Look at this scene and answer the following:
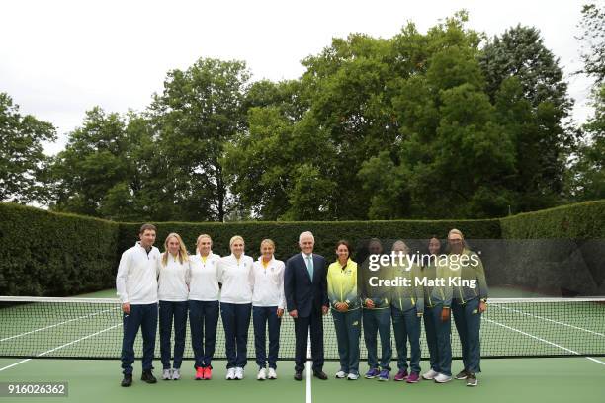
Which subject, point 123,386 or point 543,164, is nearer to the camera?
point 123,386

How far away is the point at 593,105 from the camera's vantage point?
33125mm

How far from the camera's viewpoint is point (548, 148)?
30438mm

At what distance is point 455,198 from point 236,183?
13103mm

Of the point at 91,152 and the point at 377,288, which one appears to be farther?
the point at 91,152

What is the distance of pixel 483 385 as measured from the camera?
7133mm

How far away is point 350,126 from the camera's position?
34875 millimetres

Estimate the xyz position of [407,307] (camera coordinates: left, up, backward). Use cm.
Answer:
(-133, -134, -721)

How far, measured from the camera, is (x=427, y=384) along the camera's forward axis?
7105 millimetres

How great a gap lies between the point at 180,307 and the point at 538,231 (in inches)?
657

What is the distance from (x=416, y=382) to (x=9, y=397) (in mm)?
4829

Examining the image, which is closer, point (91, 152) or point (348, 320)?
point (348, 320)

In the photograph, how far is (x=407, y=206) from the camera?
105ft

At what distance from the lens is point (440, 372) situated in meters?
7.20

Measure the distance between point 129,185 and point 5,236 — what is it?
2683 cm

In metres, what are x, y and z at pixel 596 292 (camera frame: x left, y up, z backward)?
(-8.55, -2.66, -16.59)

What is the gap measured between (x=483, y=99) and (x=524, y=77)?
12.2 ft

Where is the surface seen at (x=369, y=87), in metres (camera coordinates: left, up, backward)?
(-3.88, 6.63, -33.16)

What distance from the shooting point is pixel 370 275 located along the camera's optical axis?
24.0 feet

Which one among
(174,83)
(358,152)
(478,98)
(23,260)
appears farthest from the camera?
(174,83)

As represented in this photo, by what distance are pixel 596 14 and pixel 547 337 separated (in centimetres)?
1962

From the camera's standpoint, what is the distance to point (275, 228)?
25.2 metres

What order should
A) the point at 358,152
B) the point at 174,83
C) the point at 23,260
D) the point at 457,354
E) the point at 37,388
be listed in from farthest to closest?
the point at 174,83 > the point at 358,152 > the point at 23,260 > the point at 457,354 > the point at 37,388
